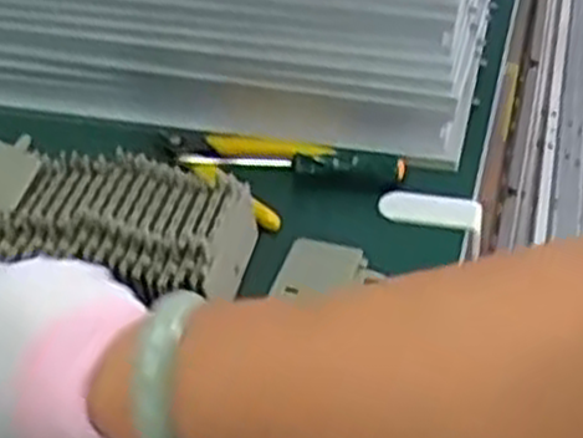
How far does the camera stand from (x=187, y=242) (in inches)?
19.91

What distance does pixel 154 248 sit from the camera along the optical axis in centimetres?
50.8

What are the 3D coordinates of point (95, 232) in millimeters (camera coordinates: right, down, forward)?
(-103, 7, 524)

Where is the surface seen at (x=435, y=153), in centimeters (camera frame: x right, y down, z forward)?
(9.3, -4.2, 62.2)

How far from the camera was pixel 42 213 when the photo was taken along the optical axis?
0.532 m

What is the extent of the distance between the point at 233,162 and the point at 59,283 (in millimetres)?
207

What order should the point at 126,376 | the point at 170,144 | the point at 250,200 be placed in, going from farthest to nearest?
the point at 170,144
the point at 250,200
the point at 126,376

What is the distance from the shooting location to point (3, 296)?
420 mm

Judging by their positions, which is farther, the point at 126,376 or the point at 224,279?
the point at 224,279

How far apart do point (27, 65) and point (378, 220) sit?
265 millimetres

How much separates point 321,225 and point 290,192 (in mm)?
31

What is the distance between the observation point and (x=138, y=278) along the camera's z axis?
0.509 meters

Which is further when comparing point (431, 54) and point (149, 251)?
point (431, 54)

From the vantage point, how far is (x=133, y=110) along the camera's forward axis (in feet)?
2.205

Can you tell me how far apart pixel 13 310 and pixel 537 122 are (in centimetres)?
62.3

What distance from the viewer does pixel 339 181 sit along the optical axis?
60.4cm

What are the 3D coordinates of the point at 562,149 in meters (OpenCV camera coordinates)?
(0.243, -0.062, 0.862)

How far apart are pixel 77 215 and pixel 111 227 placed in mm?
22

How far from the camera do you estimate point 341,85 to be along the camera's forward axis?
61.7 centimetres

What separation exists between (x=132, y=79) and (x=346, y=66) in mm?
149

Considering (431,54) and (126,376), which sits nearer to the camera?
(126,376)

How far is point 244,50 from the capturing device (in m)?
0.625

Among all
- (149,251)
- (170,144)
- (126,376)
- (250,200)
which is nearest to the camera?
(126,376)
